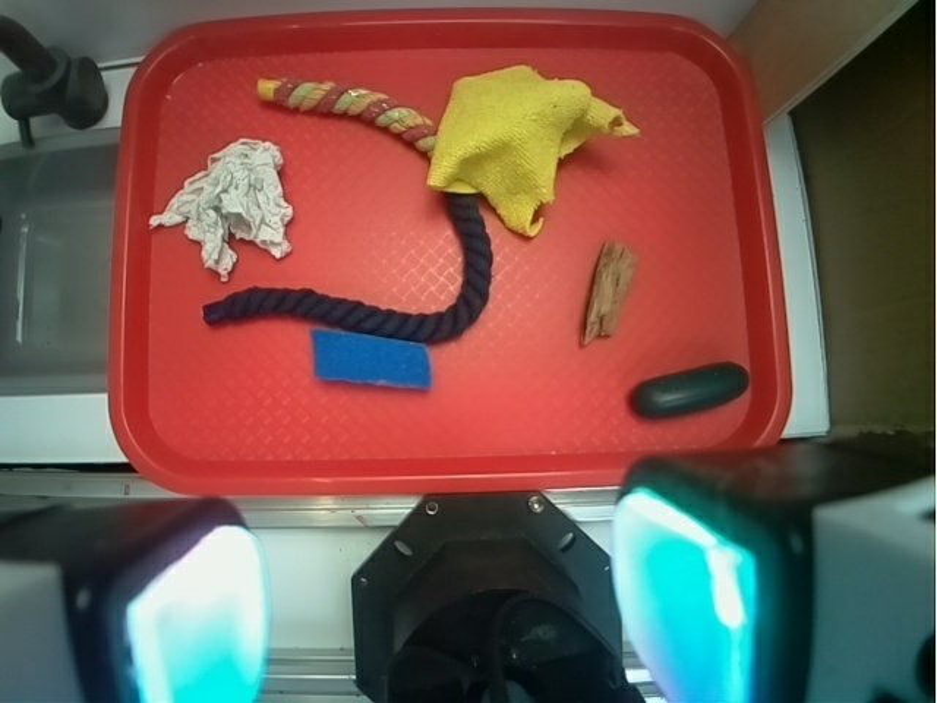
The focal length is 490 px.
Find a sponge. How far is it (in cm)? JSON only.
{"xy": [372, 361], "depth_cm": 28.7}
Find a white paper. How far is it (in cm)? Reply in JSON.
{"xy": [232, 202], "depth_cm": 28.1}
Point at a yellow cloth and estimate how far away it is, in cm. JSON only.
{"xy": [520, 141], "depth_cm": 26.4}
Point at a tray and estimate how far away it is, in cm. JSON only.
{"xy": [439, 440], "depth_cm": 29.7}
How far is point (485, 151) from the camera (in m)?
0.266
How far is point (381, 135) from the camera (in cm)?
30.7
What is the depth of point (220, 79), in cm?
30.8
